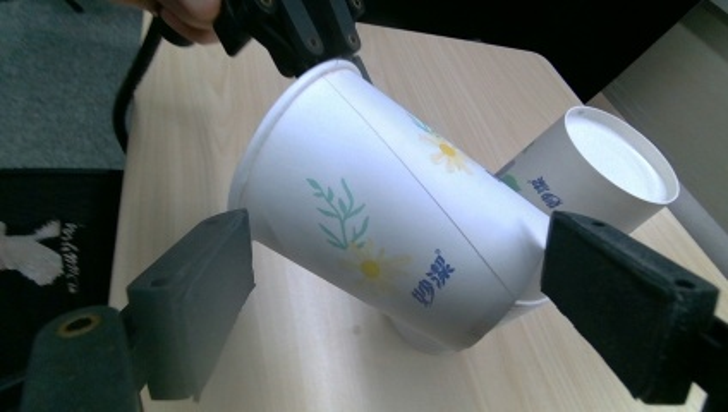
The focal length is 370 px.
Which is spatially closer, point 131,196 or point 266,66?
point 131,196

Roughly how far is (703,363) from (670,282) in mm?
14

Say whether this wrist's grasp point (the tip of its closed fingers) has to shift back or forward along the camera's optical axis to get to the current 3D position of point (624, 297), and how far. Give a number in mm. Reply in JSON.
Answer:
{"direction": "back", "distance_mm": 42}

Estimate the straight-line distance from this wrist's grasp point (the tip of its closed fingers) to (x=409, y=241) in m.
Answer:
0.008

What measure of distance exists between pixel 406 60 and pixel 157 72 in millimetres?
301

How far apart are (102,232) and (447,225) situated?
0.31m

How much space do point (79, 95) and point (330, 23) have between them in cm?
119.5

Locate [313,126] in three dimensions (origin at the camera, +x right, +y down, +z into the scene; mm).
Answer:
(-15, -23, 110)

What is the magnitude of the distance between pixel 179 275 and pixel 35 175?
358mm

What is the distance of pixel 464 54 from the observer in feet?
1.84

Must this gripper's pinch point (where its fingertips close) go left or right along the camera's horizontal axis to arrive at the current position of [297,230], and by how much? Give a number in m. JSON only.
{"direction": "left", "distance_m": 0.030}

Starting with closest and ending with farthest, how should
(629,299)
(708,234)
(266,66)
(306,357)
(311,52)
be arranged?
(629,299) → (311,52) → (306,357) → (266,66) → (708,234)

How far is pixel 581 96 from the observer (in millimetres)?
1337

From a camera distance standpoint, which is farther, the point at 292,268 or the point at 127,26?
the point at 127,26

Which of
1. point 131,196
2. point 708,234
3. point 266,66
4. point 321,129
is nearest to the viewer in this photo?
point 321,129

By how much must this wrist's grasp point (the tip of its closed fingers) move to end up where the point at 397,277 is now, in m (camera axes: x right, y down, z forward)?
(0.002, 0.017, 0.008)

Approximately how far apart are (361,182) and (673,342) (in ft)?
0.26

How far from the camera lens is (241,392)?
0.22 meters

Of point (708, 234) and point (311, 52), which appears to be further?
point (708, 234)

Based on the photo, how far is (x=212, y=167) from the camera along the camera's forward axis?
31.0 cm

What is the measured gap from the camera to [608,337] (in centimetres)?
7.4

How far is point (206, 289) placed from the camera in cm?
7.0

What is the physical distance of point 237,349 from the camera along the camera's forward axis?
9.03 inches

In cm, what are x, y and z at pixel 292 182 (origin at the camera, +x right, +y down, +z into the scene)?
(-2.2, -0.7, 11.6)

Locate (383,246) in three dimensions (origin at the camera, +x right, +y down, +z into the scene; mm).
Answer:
(6, 13, 118)

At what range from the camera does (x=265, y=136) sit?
0.12 meters

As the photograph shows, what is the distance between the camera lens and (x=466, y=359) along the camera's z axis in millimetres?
273
